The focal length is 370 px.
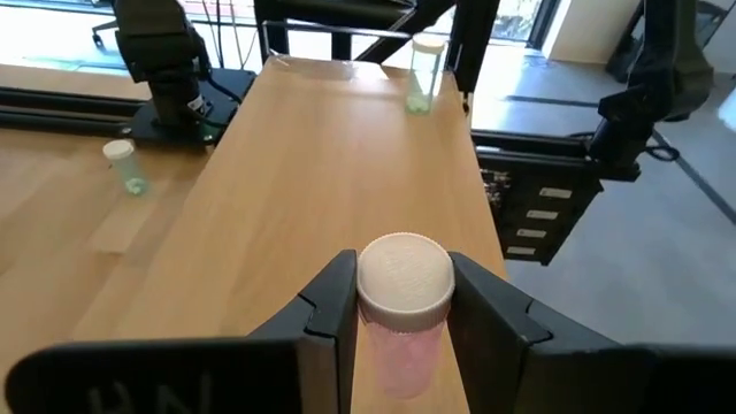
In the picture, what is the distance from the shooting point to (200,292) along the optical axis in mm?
190

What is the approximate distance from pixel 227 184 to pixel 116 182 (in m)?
0.295

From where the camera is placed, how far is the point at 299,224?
0.229 meters

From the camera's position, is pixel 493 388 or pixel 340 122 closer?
pixel 493 388

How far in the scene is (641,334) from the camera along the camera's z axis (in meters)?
1.309

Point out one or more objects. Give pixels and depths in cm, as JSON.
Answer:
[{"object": "pink bottle", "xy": [401, 301], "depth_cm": 9.3}, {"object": "green bottle", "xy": [424, 76], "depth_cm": 30.9}]

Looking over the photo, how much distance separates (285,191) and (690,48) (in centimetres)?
48.2

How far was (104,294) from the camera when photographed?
0.343 m

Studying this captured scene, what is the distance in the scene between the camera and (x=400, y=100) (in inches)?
13.69

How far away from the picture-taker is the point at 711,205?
186.7cm

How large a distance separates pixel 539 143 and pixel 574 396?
56.1 centimetres

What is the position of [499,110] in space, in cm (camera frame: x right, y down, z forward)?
(81.1, -63.0, 234.6)

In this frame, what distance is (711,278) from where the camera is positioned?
59.77 inches

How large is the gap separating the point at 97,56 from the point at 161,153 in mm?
2623

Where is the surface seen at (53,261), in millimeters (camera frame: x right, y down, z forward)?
(-314, 50, 364)

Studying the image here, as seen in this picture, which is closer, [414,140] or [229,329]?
[229,329]

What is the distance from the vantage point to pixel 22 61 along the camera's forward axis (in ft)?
7.513
